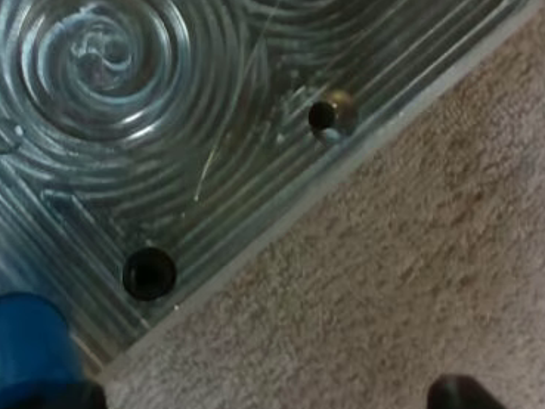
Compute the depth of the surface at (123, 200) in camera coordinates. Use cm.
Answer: 16.6
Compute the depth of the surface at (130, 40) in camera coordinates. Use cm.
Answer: 16.2
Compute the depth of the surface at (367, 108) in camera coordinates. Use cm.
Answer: 17.9
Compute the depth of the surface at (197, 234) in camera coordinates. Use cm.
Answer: 17.2
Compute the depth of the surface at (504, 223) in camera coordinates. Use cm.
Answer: 26.0
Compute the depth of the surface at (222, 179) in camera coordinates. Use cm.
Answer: 17.2
